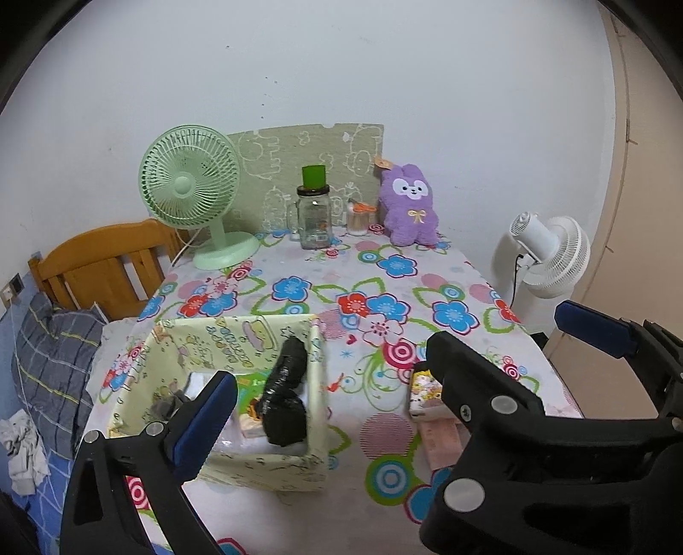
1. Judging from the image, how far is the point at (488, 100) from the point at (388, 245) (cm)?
approx. 54.7 cm
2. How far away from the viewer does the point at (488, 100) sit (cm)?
approx. 50.6 cm
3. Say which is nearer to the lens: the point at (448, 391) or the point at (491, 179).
the point at (448, 391)
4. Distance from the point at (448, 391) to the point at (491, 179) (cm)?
approx. 82.6 cm
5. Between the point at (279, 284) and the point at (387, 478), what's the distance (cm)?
approx. 37.4 cm
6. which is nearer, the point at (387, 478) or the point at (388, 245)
the point at (387, 478)
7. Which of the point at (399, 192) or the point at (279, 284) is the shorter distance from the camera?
the point at (279, 284)
